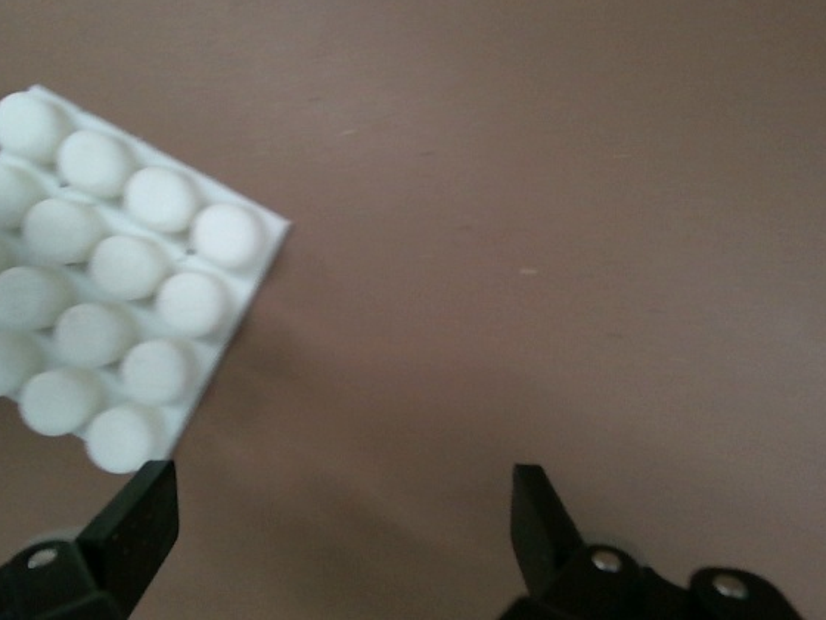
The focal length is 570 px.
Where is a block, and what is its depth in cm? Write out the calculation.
Position in the image: (99, 272)
Edges: (17, 402), (153, 147)
Apparent span = √((153 - 17)² + (402 - 147)²) = 289 px
True span ≈ 12.3 cm
Distance from the camera = focal length · true span / apparent span = 570 · 12.3 / 289 = 24.3 cm
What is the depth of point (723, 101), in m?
0.243
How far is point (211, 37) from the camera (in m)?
0.251
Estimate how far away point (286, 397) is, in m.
0.252
